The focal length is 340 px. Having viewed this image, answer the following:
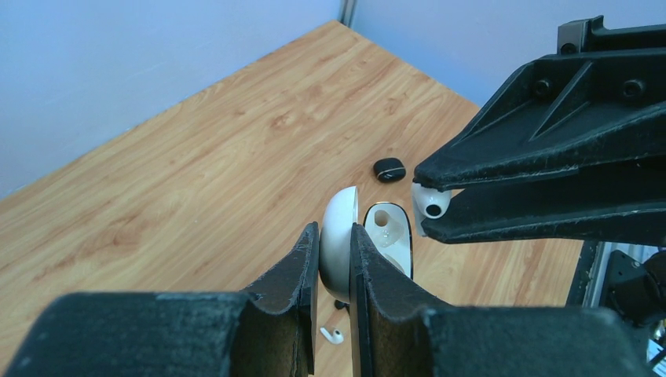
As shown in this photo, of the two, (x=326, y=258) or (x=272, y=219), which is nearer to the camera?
(x=326, y=258)

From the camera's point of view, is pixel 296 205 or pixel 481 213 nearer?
pixel 481 213

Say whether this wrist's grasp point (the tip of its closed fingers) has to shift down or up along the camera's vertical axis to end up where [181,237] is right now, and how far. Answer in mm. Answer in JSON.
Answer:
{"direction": "down", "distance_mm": 45}

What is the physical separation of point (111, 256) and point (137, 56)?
0.927 feet

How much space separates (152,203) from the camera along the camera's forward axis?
1.579 ft

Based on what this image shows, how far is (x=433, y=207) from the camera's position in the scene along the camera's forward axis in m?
0.128

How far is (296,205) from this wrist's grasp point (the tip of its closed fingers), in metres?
0.381

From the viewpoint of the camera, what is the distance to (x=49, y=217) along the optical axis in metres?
0.442

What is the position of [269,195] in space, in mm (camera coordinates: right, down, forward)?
(-107, 5, 527)

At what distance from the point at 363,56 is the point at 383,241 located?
0.704m

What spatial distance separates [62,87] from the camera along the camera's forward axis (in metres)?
0.426

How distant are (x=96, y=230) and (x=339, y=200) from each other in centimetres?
43.9

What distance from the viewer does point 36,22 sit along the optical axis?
367mm

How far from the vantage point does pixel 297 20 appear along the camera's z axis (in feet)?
2.385

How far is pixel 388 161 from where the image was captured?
58.2cm

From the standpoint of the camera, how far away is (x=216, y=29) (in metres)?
0.567

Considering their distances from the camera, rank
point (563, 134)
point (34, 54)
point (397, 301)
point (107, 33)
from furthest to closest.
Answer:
point (107, 33) > point (34, 54) > point (563, 134) > point (397, 301)

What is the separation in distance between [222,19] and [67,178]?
1.127 feet

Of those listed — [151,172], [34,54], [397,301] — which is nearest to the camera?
[397,301]

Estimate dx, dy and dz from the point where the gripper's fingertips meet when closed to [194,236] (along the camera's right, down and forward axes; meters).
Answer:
(-0.198, 0.044, 0.318)

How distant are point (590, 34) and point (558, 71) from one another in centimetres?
2.1

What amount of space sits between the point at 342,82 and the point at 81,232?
1.702ft

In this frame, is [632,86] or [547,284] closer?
[632,86]

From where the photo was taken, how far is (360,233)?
130mm

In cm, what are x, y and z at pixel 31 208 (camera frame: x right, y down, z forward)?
(-40.8, 2.2, 44.5)

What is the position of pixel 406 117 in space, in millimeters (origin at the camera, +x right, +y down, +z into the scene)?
(136, -150, 687)

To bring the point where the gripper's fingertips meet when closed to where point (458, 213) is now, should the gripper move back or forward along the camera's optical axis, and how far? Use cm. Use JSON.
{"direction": "back", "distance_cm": 2.2}
